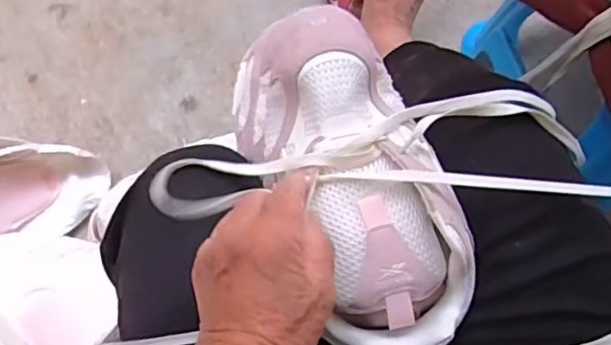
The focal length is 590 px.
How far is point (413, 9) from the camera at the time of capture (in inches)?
30.41

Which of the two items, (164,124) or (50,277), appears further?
(164,124)

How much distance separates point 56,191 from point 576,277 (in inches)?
25.50

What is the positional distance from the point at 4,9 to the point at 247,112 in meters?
0.627

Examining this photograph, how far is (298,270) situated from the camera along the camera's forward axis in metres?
0.293

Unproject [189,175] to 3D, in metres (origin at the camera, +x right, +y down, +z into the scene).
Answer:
(-0.076, 0.002, 0.385)

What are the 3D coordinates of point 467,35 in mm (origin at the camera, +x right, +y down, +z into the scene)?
(238, -200, 867)

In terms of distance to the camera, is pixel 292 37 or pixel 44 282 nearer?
pixel 292 37

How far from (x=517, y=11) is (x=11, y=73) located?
70.7cm

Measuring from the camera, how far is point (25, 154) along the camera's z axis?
0.721 metres

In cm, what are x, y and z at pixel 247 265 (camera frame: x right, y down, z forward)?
(-2.9, 4.5, 28.9)

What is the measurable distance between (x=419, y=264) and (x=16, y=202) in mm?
586

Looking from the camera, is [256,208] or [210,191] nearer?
[256,208]

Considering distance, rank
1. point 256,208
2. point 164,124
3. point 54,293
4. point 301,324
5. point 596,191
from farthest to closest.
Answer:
point 164,124 > point 54,293 > point 596,191 > point 256,208 > point 301,324

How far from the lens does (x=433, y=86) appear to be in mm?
473

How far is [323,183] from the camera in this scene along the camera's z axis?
0.362 metres

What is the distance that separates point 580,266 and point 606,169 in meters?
0.312

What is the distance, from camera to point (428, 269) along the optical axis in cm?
35.9

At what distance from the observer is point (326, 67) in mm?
372

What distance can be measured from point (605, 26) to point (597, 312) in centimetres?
28.8

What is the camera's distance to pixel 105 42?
0.865 metres

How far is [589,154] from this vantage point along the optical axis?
2.135 ft

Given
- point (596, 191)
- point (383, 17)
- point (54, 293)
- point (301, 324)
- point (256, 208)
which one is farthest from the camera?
point (383, 17)
